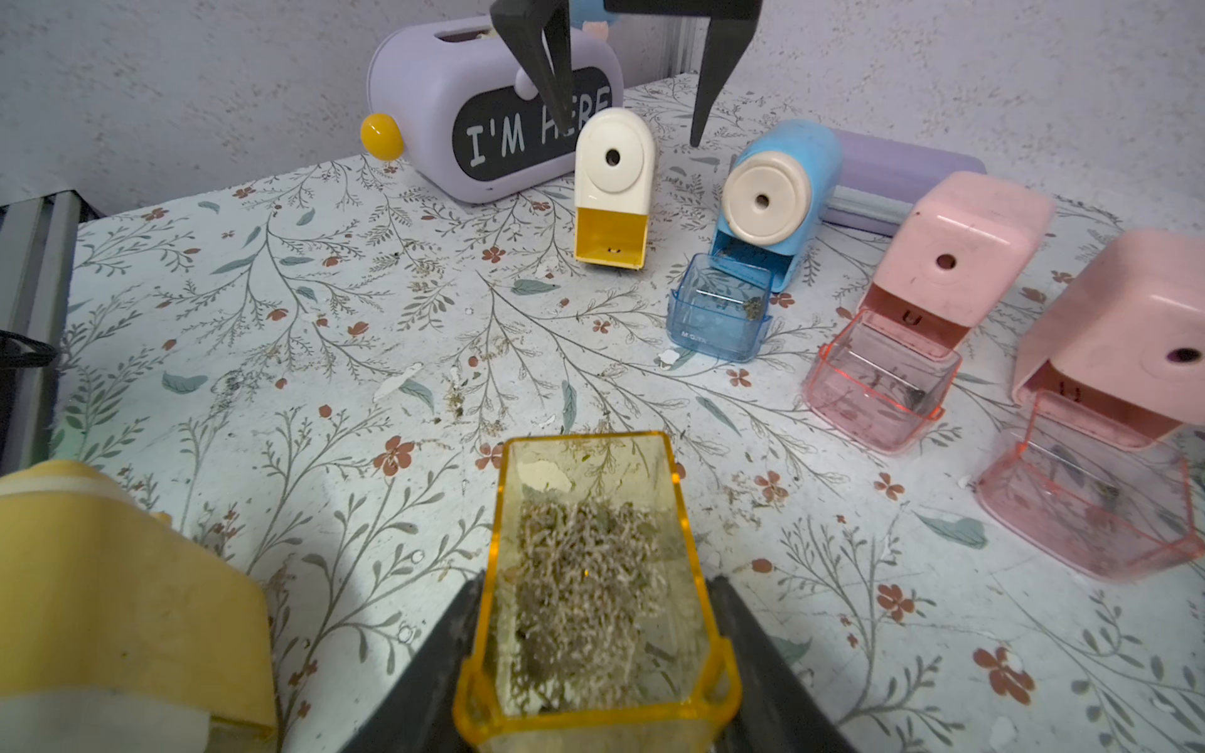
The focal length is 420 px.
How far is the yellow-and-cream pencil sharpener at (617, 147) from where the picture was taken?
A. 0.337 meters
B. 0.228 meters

B. 0.228 meters

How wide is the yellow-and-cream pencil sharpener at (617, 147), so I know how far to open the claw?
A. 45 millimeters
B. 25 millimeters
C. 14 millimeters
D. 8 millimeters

A. 45 millimeters

